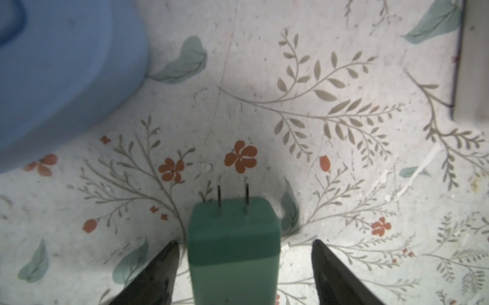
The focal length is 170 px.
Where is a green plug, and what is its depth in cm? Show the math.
Location: (233, 227)
Endpoints: (188, 244), (280, 244)
Apparent size = 280 - 188 = 92 px
True size ~ 3.9 cm
Depth = focal length * true size / apparent size = 170 * 3.9 / 92 = 7.2 cm
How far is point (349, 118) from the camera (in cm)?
9.4
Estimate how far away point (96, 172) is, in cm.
8.3
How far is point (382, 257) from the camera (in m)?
0.12
